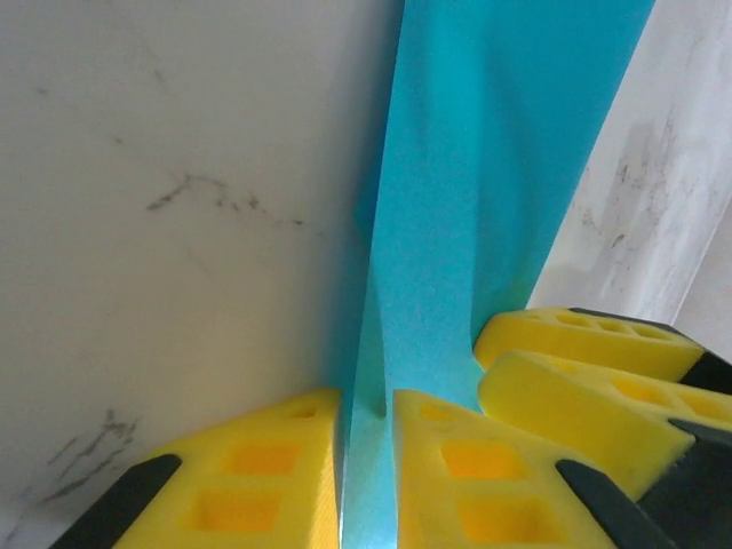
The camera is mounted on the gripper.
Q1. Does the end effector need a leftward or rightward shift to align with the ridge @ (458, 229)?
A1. Pretty sure it's right.

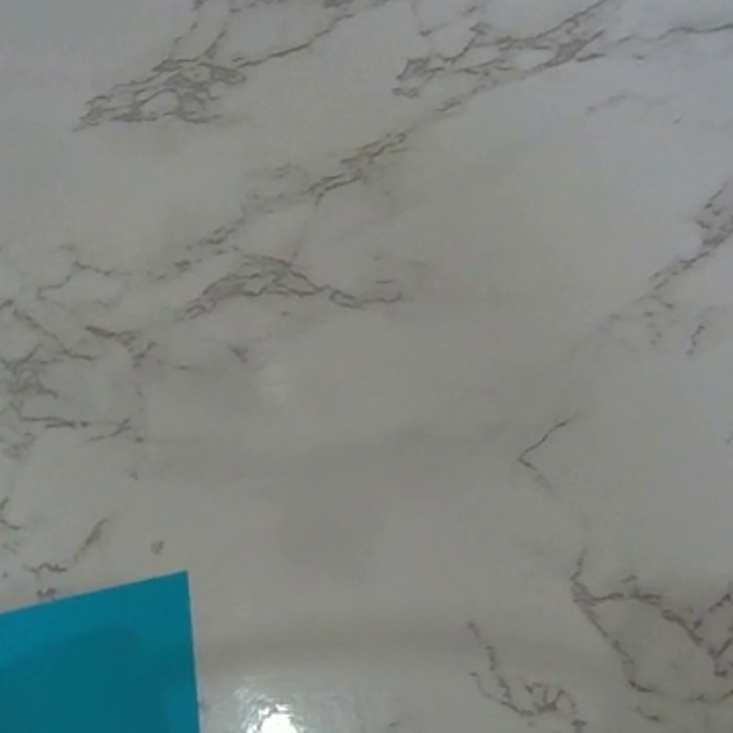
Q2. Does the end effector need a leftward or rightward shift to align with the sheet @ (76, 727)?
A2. Pretty sure it's left.

